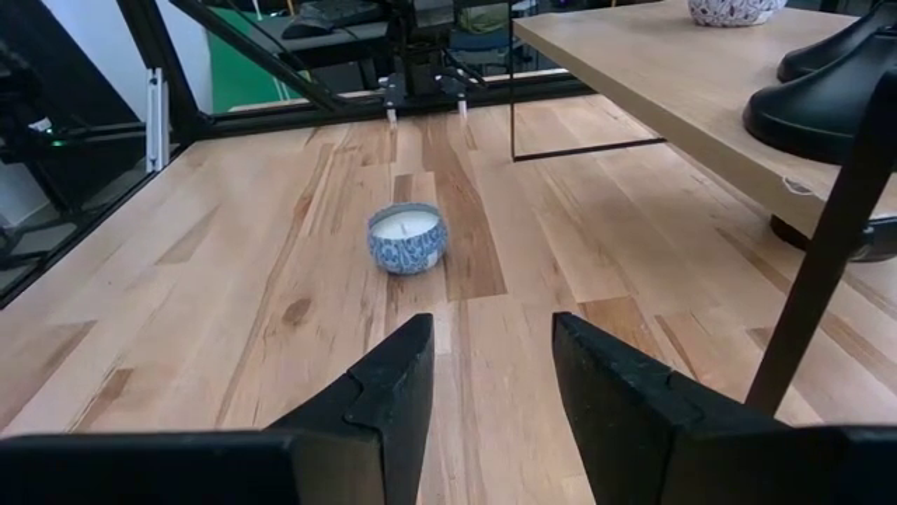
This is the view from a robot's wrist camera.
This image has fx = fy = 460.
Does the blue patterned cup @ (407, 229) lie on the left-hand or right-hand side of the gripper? Left
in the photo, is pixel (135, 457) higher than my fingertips No
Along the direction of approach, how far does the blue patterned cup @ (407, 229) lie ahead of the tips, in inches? 9.7 in
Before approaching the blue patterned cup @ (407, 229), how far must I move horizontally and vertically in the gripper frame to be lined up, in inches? 2.0 in left, 2.1 in down
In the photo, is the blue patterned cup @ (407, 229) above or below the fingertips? Above
